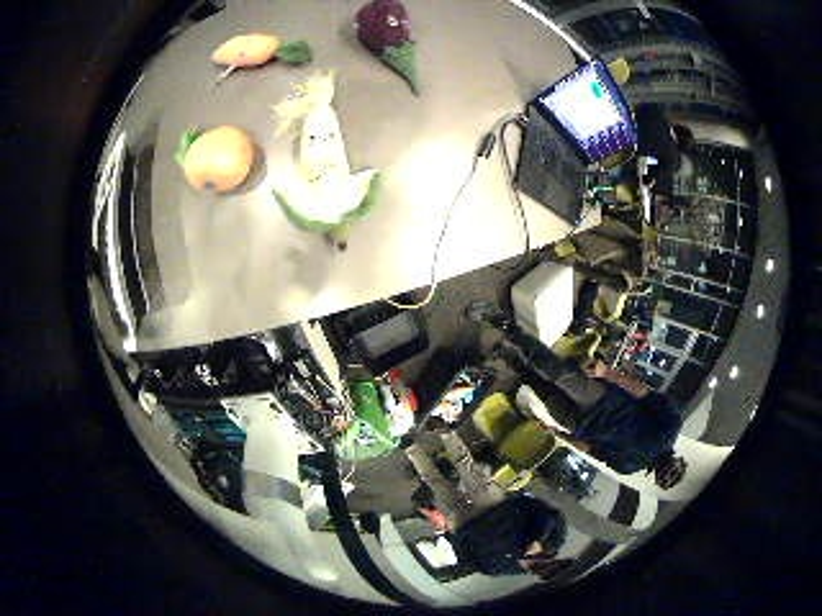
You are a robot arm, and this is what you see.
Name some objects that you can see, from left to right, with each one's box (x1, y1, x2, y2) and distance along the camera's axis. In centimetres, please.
- plush banana toy: [275, 72, 380, 249]; 20.8 cm
- white box: [511, 262, 575, 346]; 117.2 cm
- yellow-green chair: [552, 329, 604, 362]; 192.8 cm

